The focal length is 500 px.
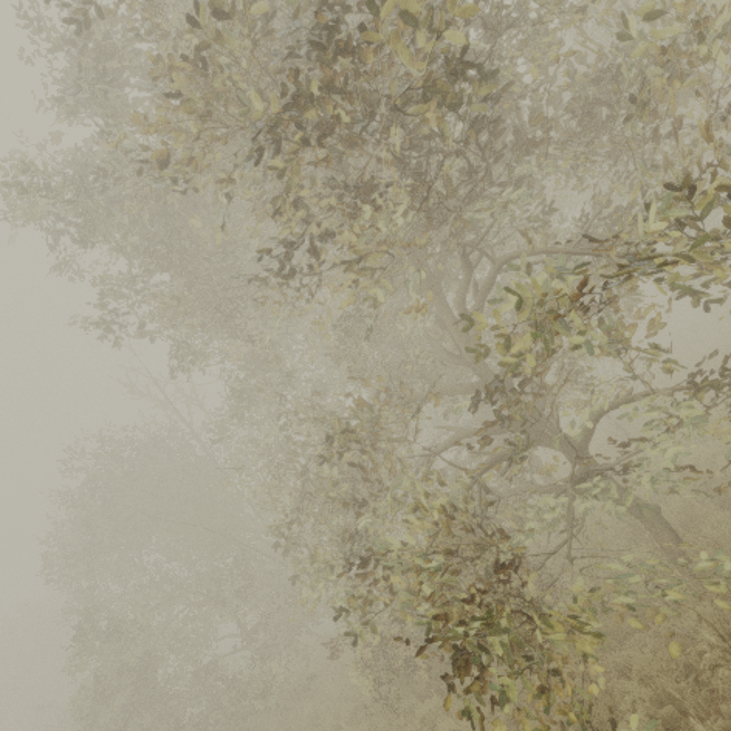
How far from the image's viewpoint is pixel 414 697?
10.8 m

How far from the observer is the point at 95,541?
17.5 meters

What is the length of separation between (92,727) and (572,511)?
2092 centimetres

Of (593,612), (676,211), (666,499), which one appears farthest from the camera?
(666,499)

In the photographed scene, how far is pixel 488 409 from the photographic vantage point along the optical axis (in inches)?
609

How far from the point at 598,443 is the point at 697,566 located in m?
13.3

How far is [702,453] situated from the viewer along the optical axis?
11501mm

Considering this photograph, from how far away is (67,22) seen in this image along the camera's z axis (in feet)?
16.8

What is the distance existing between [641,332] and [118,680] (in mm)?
31963

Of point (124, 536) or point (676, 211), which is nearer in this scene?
point (676, 211)

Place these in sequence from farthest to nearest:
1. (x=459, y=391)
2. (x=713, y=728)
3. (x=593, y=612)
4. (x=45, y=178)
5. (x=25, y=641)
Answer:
(x=25, y=641) → (x=459, y=391) → (x=45, y=178) → (x=713, y=728) → (x=593, y=612)

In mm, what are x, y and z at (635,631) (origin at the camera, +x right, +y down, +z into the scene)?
(4539, 4541, 8432)

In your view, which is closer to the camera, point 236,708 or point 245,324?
point 245,324

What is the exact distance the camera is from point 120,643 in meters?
16.0

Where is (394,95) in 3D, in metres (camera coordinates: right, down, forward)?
(0.20, -2.07, 4.08)

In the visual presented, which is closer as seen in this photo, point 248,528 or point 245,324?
point 245,324

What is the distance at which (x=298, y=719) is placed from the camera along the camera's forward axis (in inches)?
574

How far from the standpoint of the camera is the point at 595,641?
180 inches

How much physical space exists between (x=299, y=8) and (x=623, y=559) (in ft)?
20.5

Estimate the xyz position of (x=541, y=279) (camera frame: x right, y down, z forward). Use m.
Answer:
(1.56, -0.75, 4.73)

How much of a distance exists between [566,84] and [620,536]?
385 inches

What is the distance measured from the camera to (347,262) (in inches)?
208
